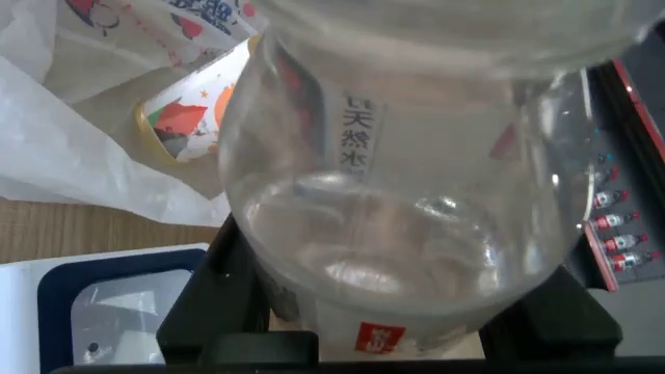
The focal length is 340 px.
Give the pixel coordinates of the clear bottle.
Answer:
[417, 197]

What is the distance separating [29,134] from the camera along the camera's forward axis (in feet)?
0.451

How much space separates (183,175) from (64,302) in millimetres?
151

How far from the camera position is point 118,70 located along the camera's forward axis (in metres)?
0.272

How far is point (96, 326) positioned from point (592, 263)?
5.655 ft

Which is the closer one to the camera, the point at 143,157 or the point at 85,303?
the point at 85,303

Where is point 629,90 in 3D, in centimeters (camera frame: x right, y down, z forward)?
(120.0, -37.8, 135.6)

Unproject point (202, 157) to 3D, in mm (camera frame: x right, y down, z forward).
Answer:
(-112, -24, 295)

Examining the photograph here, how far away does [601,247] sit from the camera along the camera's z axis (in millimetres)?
1345

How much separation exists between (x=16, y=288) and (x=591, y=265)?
1759 millimetres

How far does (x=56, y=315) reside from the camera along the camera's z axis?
0.144 m

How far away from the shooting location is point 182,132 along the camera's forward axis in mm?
269

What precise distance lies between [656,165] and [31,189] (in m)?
1.808

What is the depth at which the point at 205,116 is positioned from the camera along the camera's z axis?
0.845ft

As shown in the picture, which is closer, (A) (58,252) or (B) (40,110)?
(B) (40,110)

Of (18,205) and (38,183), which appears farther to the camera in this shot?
(18,205)

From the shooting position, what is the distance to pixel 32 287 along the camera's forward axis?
140 millimetres

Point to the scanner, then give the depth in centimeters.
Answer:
(104,318), 15.9 centimeters

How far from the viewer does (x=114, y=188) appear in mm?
171
